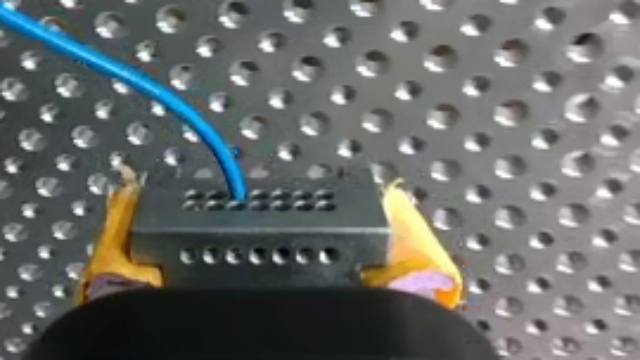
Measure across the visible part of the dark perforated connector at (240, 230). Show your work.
Real span ≈ 4.0 cm
Opposite edges: (133, 236), (386, 224)
Apparent span = √((386 - 133)² + (236 - 224)²) = 253 px
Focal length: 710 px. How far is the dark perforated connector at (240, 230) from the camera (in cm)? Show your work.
Depth = focal length × real span / apparent span = 710 × 4.0 / 253 = 11.2 cm
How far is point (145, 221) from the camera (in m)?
0.114
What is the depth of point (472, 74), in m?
0.217
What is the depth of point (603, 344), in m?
0.262
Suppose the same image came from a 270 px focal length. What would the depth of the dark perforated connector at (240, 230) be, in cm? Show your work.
Depth = focal length × real span / apparent span = 270 × 4.0 / 253 = 4.3 cm
